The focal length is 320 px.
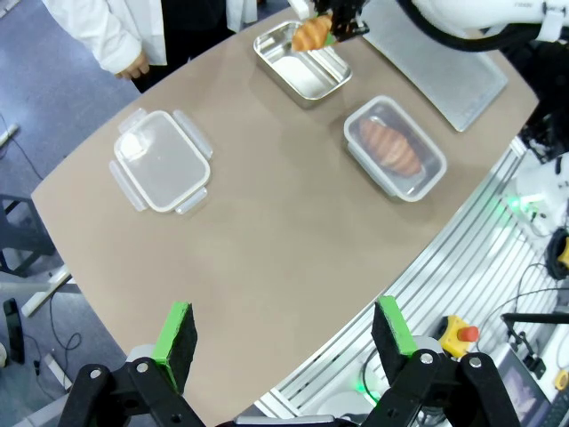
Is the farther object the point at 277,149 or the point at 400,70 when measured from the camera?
the point at 400,70

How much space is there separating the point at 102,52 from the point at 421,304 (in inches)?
35.50

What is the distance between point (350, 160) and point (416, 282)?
337 millimetres

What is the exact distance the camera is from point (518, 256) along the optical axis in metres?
0.746

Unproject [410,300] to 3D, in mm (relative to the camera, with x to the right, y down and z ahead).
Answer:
(293, 191, 696)

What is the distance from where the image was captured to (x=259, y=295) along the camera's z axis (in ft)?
1.763

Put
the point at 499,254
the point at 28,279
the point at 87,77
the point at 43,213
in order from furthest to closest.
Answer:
the point at 87,77 > the point at 28,279 > the point at 499,254 > the point at 43,213

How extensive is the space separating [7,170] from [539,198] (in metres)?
2.448

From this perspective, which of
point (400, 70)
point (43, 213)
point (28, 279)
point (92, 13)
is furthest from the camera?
point (28, 279)

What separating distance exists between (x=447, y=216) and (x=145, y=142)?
2.001 feet

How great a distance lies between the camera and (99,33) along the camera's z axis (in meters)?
0.491

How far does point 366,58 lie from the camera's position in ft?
2.124

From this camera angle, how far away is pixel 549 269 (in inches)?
29.35

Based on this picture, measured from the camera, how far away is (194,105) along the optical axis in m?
0.590

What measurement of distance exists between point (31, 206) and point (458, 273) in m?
1.854

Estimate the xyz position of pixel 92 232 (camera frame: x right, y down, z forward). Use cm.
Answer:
(-35.9, 2.7, 52.9)

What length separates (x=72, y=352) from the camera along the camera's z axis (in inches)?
49.65

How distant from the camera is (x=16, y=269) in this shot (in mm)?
1222

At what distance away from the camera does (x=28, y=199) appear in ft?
4.242

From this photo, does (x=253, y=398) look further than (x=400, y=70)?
No

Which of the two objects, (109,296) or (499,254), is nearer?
(109,296)

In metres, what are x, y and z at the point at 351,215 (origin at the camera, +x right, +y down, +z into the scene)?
(0.122, -0.005, 0.576)

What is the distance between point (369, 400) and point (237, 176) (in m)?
0.543
